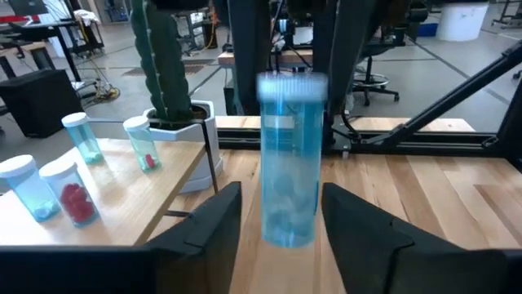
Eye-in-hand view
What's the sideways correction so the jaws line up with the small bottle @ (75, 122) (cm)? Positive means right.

-23.1

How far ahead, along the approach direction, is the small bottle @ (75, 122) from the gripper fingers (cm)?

20.3

